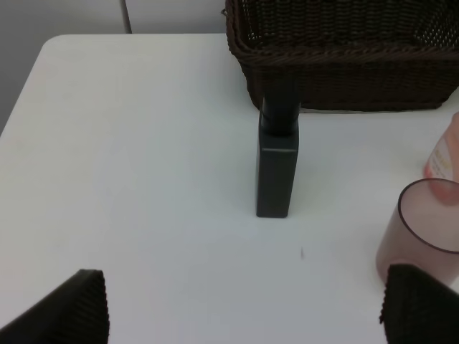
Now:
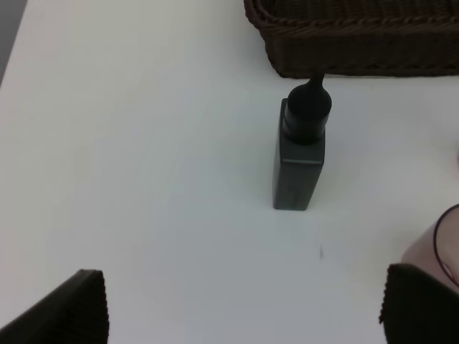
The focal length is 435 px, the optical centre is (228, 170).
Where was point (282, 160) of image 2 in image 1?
[262, 150]
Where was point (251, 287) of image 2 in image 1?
[235, 286]
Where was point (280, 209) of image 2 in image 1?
[262, 217]
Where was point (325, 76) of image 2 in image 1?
[301, 111]
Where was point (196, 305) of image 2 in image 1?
[181, 303]
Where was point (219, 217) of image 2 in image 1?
[205, 225]
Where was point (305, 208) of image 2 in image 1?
[285, 215]
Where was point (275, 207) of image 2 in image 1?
[257, 215]
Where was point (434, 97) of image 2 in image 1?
[398, 127]
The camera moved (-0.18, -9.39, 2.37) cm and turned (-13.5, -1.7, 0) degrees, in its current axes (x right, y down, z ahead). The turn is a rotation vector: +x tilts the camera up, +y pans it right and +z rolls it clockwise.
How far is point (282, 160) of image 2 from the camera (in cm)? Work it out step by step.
In image 1: (262, 150)
Lens distortion: small
Without the rotation = (262, 150) rotated by (13.5, 1.7, 0) degrees = (277, 44)
Shift in y = 44 − 160 = -116 px
Pixels from centre = 44 − 170 = -126 px
Depth = (focal length × move down − pixels from centre × move ahead) ÷ shift = (435 × (-9.39) − (-126) × 2.37) ÷ (-116) = (-4084.65 − (-298.62)) ÷ (-116) = -3786.03 ÷ (-116) = 32.6 cm
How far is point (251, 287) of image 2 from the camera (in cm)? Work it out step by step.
In image 1: (235, 286)
Lens distortion: small
Without the rotation = (235, 286) rotated by (13.5, 1.7, 0) degrees = (248, 181)
Shift in y = 181 − 287 = -106 px
Pixels from centre = 181 − 170 = 11 px
Depth = (focal length × move down − pixels from centre × move ahead) ÷ shift = (435 × (-9.39) − 11 × 2.37) ÷ (-106) = (-4084.65 − 26.07) ÷ (-106) = -4110.72 ÷ (-106) = 38.8 cm
